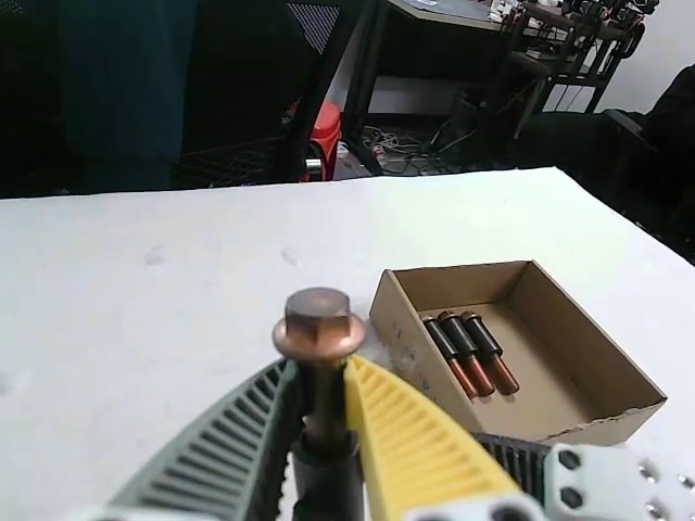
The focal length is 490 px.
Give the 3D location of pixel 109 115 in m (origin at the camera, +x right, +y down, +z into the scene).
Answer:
(-0.225, -0.139, 0.462)

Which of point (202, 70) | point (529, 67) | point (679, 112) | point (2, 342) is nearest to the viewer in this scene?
point (2, 342)

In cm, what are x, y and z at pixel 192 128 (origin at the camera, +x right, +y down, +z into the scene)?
(-20.4, -17.6, 64.1)

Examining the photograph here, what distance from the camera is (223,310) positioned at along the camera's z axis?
1.225 ft

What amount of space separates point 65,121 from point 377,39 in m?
1.97

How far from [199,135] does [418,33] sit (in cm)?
194.5

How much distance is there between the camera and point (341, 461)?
0.12 m

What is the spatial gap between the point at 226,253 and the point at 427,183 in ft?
0.95

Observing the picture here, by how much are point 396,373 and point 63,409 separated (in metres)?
0.21

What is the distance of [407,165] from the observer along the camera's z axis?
7.331ft

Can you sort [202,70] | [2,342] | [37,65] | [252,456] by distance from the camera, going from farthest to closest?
1. [202,70]
2. [37,65]
3. [2,342]
4. [252,456]

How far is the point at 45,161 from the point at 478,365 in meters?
0.48

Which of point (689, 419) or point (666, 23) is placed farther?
point (666, 23)

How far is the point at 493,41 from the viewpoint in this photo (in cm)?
243.4

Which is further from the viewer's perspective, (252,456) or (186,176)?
(186,176)

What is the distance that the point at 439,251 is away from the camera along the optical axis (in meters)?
0.50

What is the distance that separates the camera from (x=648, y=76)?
2.20 metres

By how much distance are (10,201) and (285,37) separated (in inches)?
14.30

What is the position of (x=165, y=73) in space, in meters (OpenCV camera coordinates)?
(-0.176, -0.182, 0.472)

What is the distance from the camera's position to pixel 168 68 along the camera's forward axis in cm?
47.4

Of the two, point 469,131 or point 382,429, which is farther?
point 469,131

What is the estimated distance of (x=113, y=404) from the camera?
0.30 metres

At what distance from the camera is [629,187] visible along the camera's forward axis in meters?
1.61
